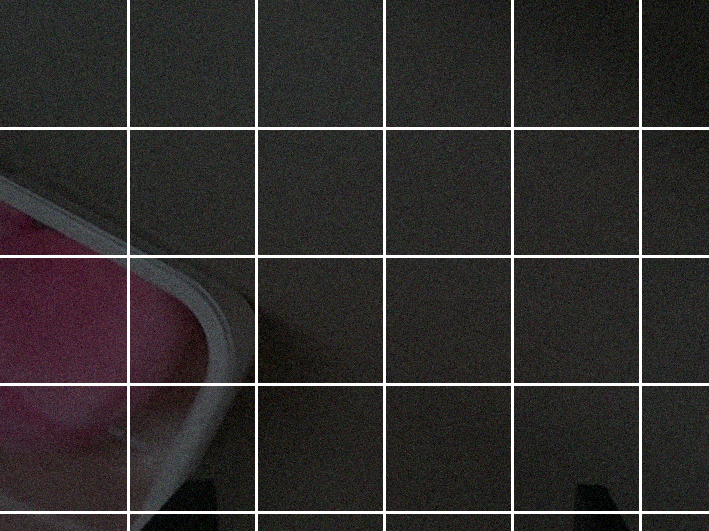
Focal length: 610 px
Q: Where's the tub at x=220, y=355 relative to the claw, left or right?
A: Left.
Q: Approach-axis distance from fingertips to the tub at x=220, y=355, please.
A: 22.1cm.
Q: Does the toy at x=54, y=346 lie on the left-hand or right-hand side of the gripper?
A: Left.
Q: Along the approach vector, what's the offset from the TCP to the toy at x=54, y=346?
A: 27.5cm.
